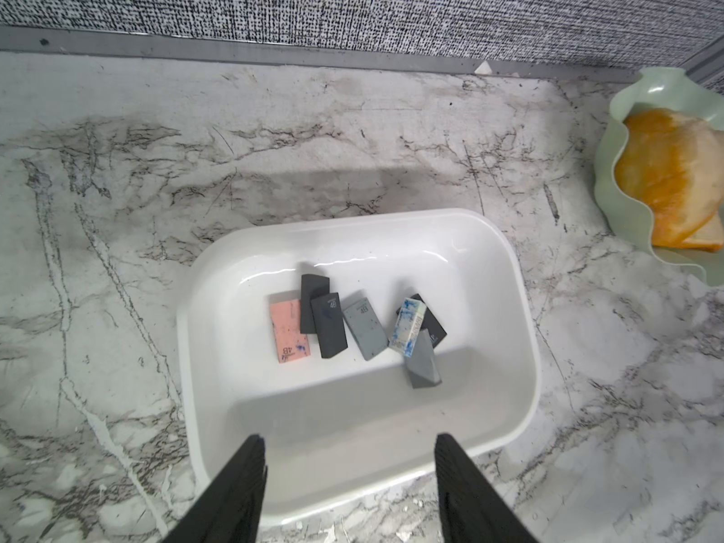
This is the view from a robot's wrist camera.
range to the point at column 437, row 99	12.5 inches.
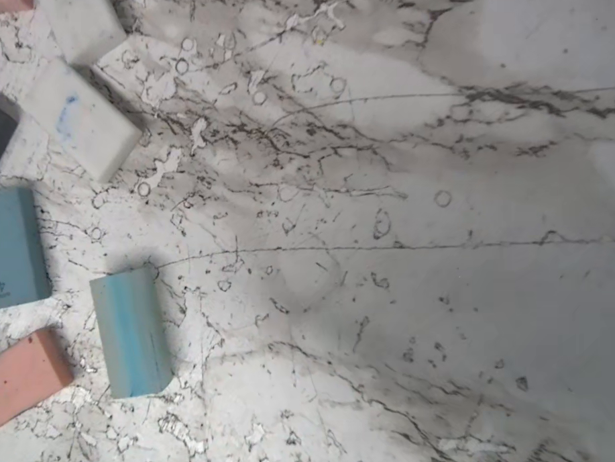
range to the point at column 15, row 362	6.5 inches.
